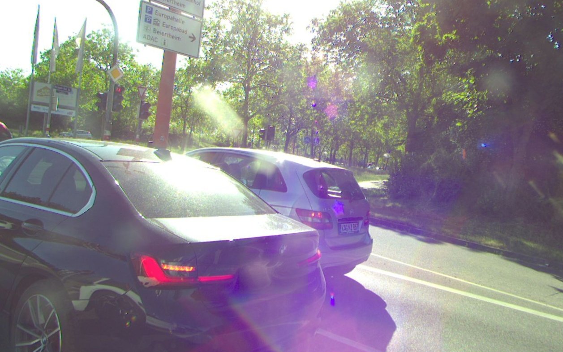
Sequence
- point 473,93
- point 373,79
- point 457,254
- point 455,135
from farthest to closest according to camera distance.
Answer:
point 373,79 > point 455,135 > point 473,93 > point 457,254

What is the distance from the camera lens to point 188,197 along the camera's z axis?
298 centimetres

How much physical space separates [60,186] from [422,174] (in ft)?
51.0

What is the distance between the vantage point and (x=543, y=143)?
1590 centimetres

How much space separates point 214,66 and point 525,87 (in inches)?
1025

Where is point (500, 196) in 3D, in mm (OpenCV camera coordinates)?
(7057, 624, 13696)

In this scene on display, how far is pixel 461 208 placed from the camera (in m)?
14.5

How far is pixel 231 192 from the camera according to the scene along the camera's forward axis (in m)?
3.38

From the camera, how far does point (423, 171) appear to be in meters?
16.7

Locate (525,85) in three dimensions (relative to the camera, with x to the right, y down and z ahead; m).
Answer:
(6.43, -2.29, 11.11)

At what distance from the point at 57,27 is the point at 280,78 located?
62.5 ft

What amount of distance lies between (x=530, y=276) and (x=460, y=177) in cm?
698

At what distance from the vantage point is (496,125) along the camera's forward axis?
12603mm

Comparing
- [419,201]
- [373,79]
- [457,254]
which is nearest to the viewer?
[457,254]

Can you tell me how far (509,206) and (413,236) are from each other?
12.5ft

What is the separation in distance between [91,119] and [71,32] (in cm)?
4018

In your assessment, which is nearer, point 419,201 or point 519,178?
point 519,178

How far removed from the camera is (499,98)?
13.0 metres

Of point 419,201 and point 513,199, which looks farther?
point 419,201

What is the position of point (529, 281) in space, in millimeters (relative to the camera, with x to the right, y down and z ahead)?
(4496, 1835, 7716)

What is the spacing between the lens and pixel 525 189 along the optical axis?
45.5 feet

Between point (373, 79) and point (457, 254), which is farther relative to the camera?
point (373, 79)

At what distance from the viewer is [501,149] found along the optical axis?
15.4 meters
